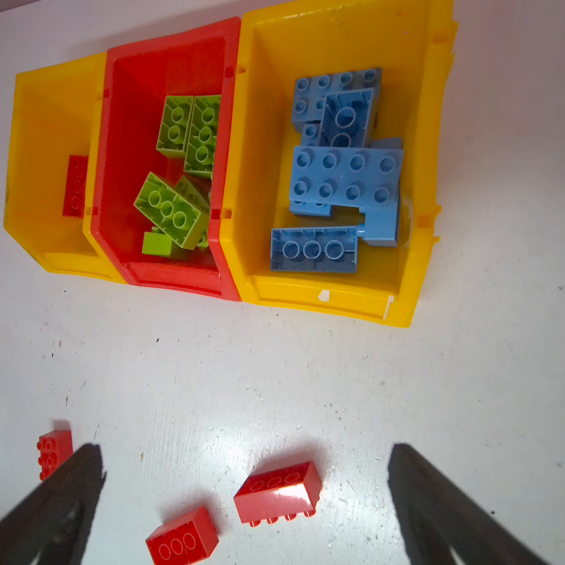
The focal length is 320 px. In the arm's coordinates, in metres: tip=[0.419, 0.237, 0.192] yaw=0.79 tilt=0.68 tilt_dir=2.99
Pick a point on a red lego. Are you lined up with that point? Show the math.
Red lego: pixel (279, 493)
Going straight down, the gripper lands at: (331, 362)
Error right in the picture ≈ -0.035 m
Error up in the picture ≈ -0.088 m
Picture right, in the arm's axes = (cos(yaw), sin(yaw)) = (cos(0.79), sin(0.79)) = (0.704, 0.710)
Picture up, in the arm's axes = (-sin(yaw), cos(yaw)) = (-0.710, 0.704)
Move = error right * picture right + error up * picture up = -0.035 * (0.704, 0.710) + (-0.088) * (-0.710, 0.704) = (0.038, -0.087) m
New position = tip + move = (0.419, 0.237) + (0.038, -0.087) = (0.457, 0.150) m
Distance to move = sqrt(0.038^2 + (-0.087)^2) = 0.095 m
Lined up (within 0.02 m)? 0.095 >= 0.02, so no
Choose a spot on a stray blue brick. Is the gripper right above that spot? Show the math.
Stray blue brick: pixel (320, 250)
Going straight down, the gripper lands at: (331, 362)
Error right in the picture ≈ -0.002 m
Error up in the picture ≈ 0.081 m
Picture right, in the arm's axes = (cos(yaw), sin(yaw)) = (cos(0.79), sin(0.79)) = (0.704, 0.710)
Picture up, in the arm's axes = (-sin(yaw), cos(yaw)) = (-0.710, 0.704)
Move = error right * picture right + error up * picture up = -0.002 * (0.704, 0.710) + 0.081 * (-0.710, 0.704) = (-0.059, 0.056) m
New position = tip + move = (0.419, 0.237) + (-0.059, 0.056) = (0.360, 0.293) m
Distance to move = sqrt((-0.059)^2 + 0.056^2) = 0.081 m
Lined up (within 0.02 m)? 0.081 >= 0.02, so no
